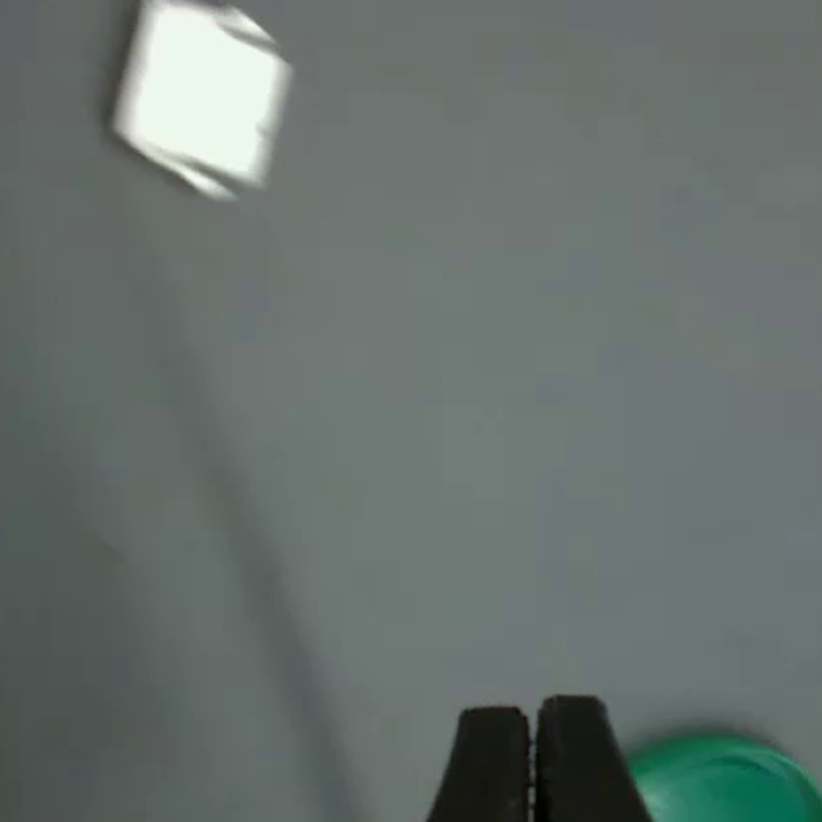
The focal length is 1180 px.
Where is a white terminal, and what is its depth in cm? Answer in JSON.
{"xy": [205, 94], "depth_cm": 21.7}
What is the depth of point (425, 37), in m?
0.233
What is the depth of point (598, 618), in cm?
27.4
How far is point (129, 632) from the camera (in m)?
0.234
